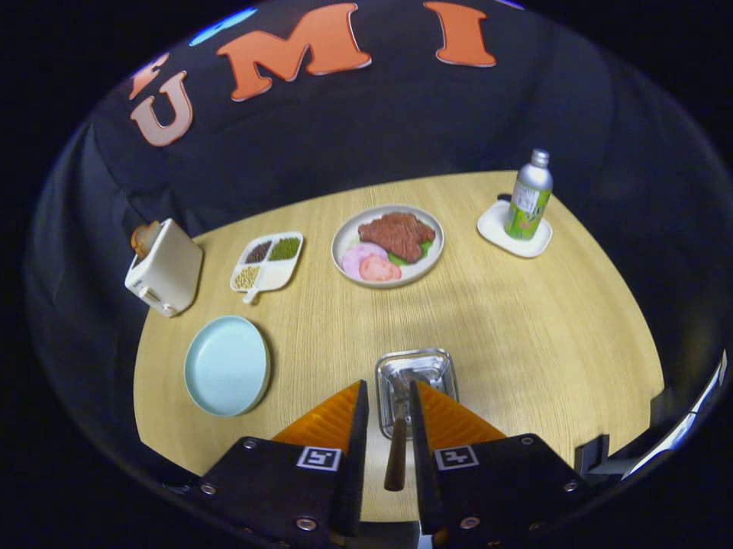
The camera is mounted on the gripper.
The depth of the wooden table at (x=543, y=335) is 285 mm.
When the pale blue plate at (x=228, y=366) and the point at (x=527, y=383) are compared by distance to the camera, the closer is the point at (x=527, y=383).
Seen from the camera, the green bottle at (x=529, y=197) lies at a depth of 316 mm.
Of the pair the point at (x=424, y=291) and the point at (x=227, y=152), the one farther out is the point at (x=227, y=152).
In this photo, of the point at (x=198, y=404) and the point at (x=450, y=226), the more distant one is the point at (x=450, y=226).
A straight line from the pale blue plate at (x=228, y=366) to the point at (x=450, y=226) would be 523 mm long.
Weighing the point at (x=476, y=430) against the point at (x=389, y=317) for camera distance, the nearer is the point at (x=476, y=430).
